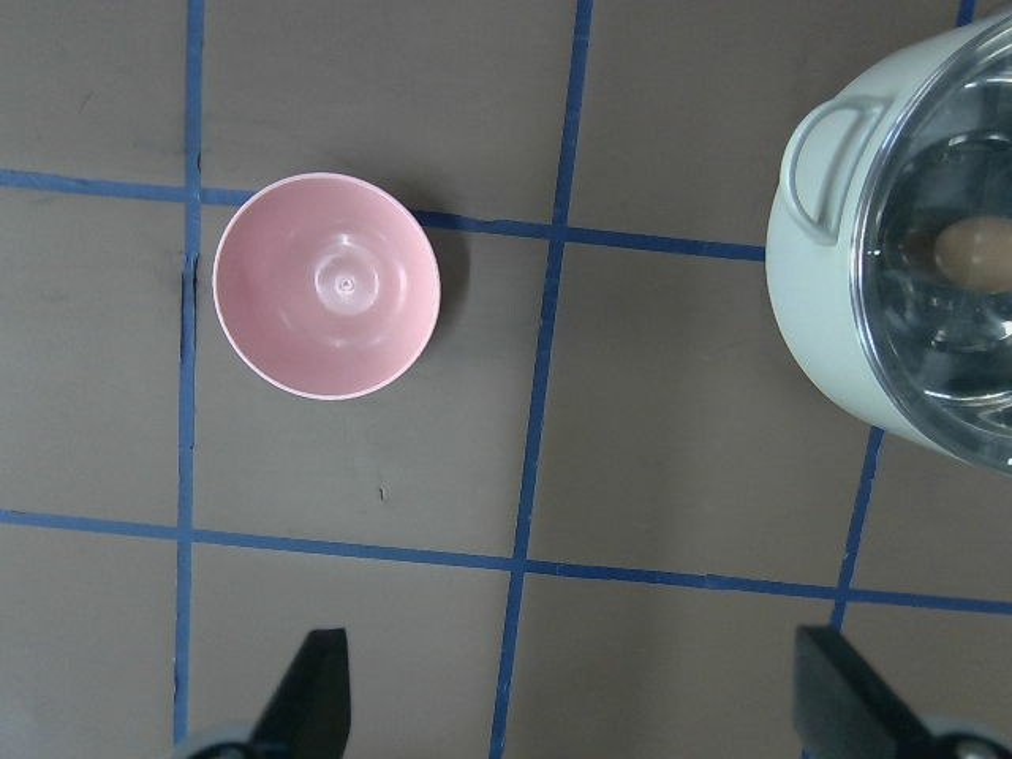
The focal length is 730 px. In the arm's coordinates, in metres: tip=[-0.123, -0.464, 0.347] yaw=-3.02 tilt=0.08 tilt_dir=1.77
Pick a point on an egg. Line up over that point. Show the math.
Egg: pixel (971, 245)
Spot straight below the gripper: (525, 372)
Error right in the image: about 0.260 m
Error up in the image: about 0.082 m
Image right, in the arm's axes = (cos(yaw), sin(yaw)) = (cos(-3.02), sin(-3.02)) = (-0.993, -0.121)
Image up, in the arm's axes = (-sin(yaw), cos(yaw)) = (0.121, -0.993)
Move = error right * image right + error up * image up = 0.260 * (-0.993, -0.121) + 0.082 * (0.121, -0.993) = (-0.248, -0.113) m
New position = tip + move = (-0.123, -0.464) + (-0.248, -0.113) = (-0.371, -0.577) m
Distance to move = sqrt((-0.248)^2 + (-0.113)^2) = 0.273 m
Lined up before moving (within 0.02 m)? 0.273 >= 0.02, so no
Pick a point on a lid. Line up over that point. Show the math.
Lid: pixel (933, 264)
Spot straight below the gripper: (525, 372)
Error right in the image: about 0.245 m
Error up in the image: about 0.071 m
Image right, in the arm's axes = (cos(yaw), sin(yaw)) = (cos(-3.02), sin(-3.02)) = (-0.993, -0.121)
Image up, in the arm's axes = (-sin(yaw), cos(yaw)) = (0.121, -0.993)
Move = error right * image right + error up * image up = 0.245 * (-0.993, -0.121) + 0.071 * (0.121, -0.993) = (-0.235, -0.100) m
New position = tip + move = (-0.123, -0.464) + (-0.235, -0.100) = (-0.358, -0.564) m
Distance to move = sqrt((-0.235)^2 + (-0.100)^2) = 0.255 m
Lined up before moving (within 0.02 m)? 0.255 >= 0.02, so no
